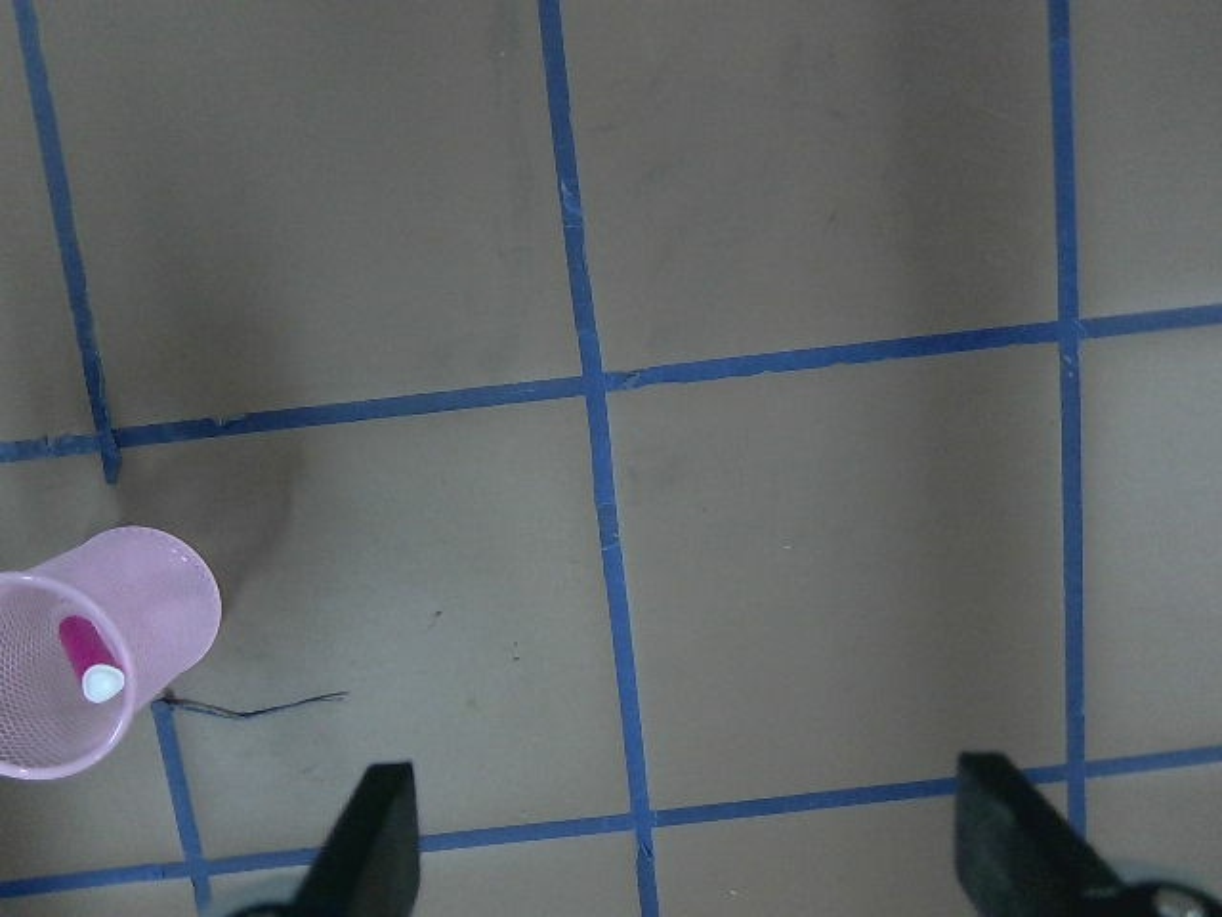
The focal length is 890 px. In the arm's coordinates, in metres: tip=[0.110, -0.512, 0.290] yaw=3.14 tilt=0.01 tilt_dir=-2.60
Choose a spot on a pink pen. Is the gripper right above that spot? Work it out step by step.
Pink pen: pixel (96, 667)
Spot straight below the gripper: (634, 510)
Error right in the image ≈ -0.216 m
Error up in the image ≈ -0.038 m
Image right, in the arm's axes = (cos(yaw), sin(yaw)) = (cos(3.14), sin(3.14)) = (-1.000, 0.002)
Image up, in the arm's axes = (-sin(yaw), cos(yaw)) = (-0.002, -1.000)
Move = error right · image right + error up · image up = -0.216 · (-1.000, 0.002) + (-0.038) · (-0.002, -1.000) = (0.216, 0.038) m
Goal = tip + move = (0.110, -0.512) + (0.216, 0.038) = (0.326, -0.474) m
Length of the move = √(0.216² + 0.038²) = 0.219 m
Lined up (within 0.02 m)? 0.219 ≥ 0.02, so no
